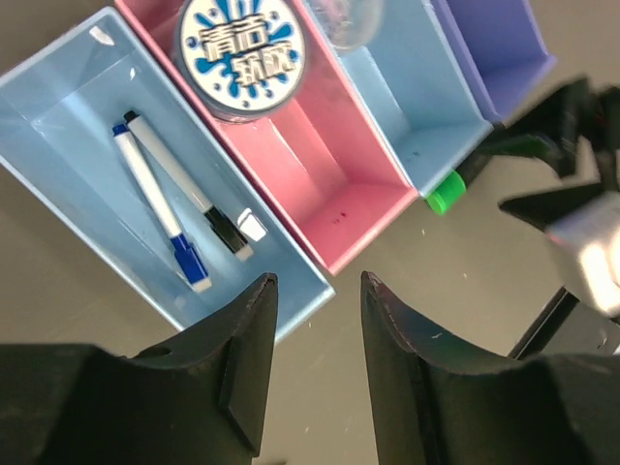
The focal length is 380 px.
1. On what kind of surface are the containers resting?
They are resting on a plain, greyish-brown surface.
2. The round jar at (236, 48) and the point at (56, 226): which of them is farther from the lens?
point at (56, 226)
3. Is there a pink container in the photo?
Yes, there is a pink container in the photo.
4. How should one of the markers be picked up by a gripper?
Grasp it gently across the middle of its barrel.
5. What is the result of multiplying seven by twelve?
Seven multiplied by twelve is eighty-four.
